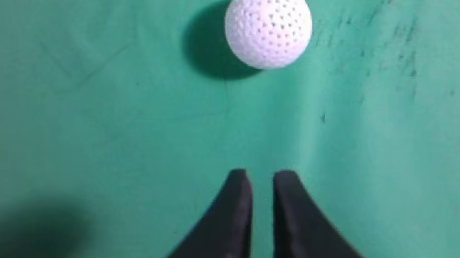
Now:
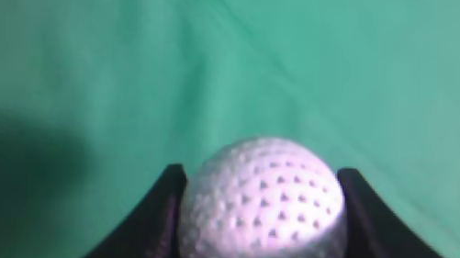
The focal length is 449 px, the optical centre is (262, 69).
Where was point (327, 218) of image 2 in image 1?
moved
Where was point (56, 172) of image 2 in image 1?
out of view
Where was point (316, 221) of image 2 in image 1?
moved
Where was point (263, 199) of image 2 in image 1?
moved
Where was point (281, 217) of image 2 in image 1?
moved
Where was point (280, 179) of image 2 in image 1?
moved
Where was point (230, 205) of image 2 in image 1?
moved
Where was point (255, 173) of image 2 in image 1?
moved
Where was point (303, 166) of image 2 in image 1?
moved
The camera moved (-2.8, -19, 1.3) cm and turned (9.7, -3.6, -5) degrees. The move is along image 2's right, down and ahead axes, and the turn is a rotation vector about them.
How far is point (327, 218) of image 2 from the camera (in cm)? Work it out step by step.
In image 1: it moved, so can't triangulate
Estimated depth: about 9.2 cm
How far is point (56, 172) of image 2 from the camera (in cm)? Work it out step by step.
In image 1: out of view, so can't triangulate
Estimated depth: about 25.1 cm
